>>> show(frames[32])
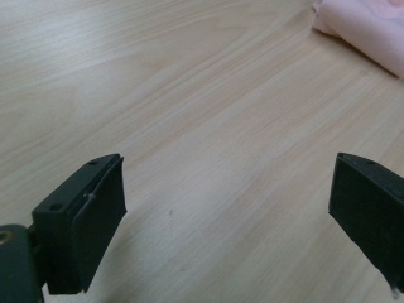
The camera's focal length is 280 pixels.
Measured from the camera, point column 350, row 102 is 184 mm away.
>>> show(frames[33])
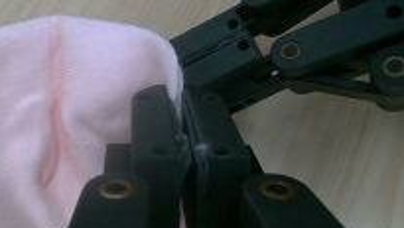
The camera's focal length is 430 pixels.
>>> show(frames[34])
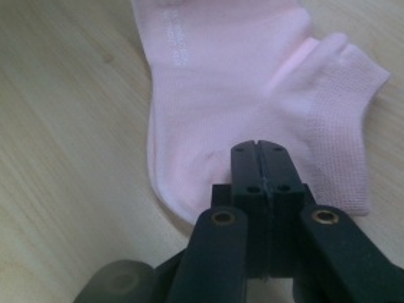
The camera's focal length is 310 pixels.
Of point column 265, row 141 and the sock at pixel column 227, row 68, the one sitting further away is the sock at pixel column 227, row 68.
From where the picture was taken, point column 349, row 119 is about 99 mm away.
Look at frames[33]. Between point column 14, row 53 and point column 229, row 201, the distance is 54 mm.
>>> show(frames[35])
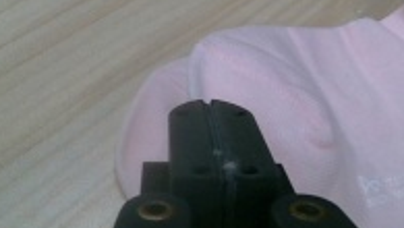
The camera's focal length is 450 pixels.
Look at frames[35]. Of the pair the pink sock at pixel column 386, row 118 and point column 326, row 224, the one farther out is the pink sock at pixel column 386, row 118.
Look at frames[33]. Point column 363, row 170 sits 159 mm from the camera.
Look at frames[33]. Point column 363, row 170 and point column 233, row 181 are 97 mm apart.
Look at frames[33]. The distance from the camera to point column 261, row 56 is 113 mm.
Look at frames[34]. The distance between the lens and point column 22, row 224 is 122 mm.
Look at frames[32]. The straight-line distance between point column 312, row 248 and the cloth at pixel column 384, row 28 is 165 mm.
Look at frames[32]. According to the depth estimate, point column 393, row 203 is 69 mm from the camera.
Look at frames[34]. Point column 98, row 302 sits 53 mm from the camera.
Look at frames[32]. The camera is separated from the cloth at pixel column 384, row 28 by 192 mm.
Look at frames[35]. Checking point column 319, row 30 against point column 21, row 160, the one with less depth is point column 21, row 160.
